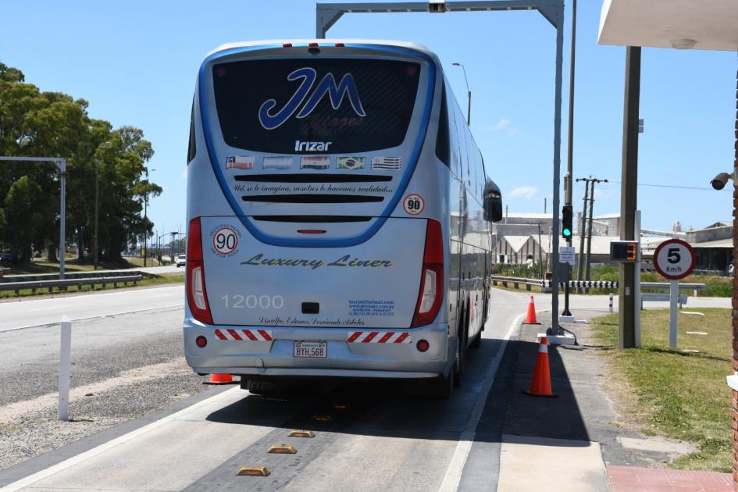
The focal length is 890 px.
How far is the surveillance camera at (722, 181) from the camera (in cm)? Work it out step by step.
Endpoints: (713, 189), (729, 173)
Real size ≈ 17.3 cm
Size in pixels = √((729 − 713)² + (189 − 173)²) = 23 px
Distance = focal length × real size / size in pixels = 890 × 17.3 / 23 = 669.4 cm
